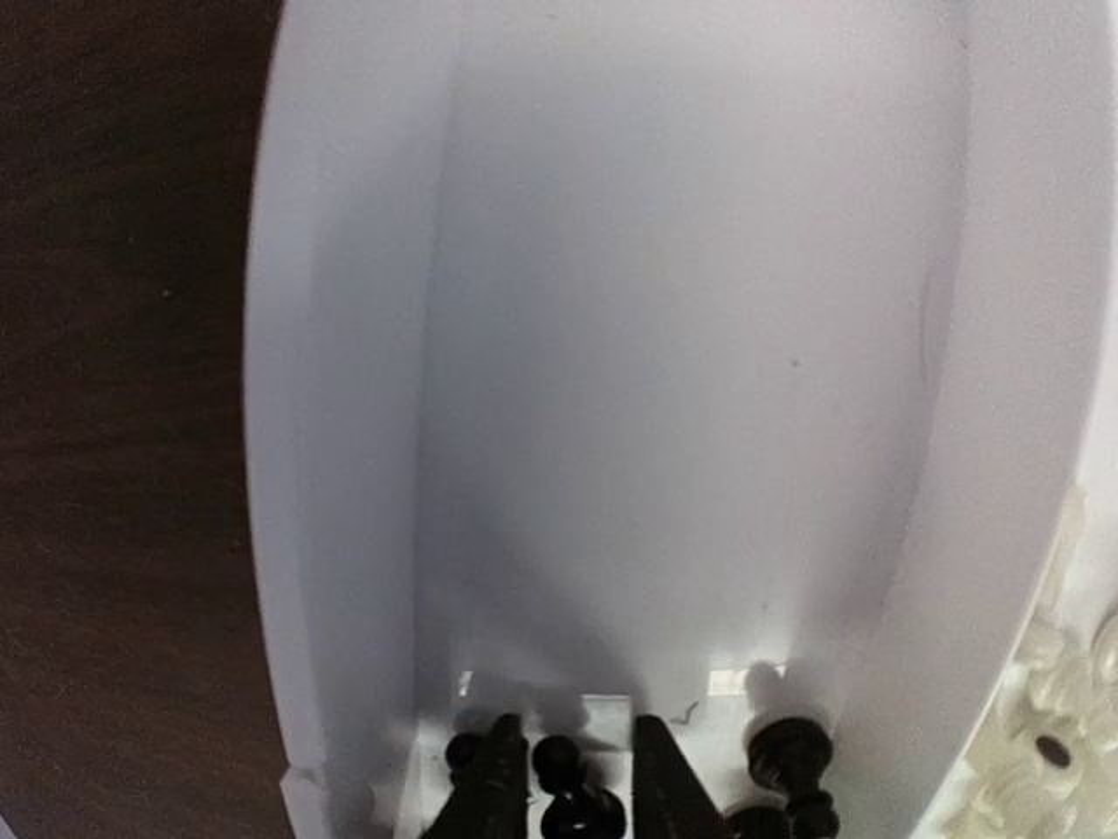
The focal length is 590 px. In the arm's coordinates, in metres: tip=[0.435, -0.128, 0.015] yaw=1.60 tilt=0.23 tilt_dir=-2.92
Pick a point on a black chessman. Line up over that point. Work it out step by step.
Black chessman: pixel (584, 811)
Going straight down, the gripper lands at: (581, 740)
Error right in the image ≈ 0.002 m
Error up in the image ≈ -0.002 m
Image right, in the arm's axes = (cos(yaw), sin(yaw)) = (cos(1.60), sin(1.60)) = (-0.029, 1.000)
Image up, in the arm's axes = (-sin(yaw), cos(yaw)) = (-1.000, -0.029)
Move = error right × image right + error up × image up = 0.002 × (-0.029, 1.000) + (-0.002) × (-1.000, -0.029) = (0.002, 0.002) m
Target = tip + move = (0.435, -0.128) + (0.002, 0.002) = (0.437, -0.126) m
Length of the move = √(0.002² + 0.002²) = 0.003 m
Already lined up (within 0.02 m)? 0.003 < 0.02, so yes
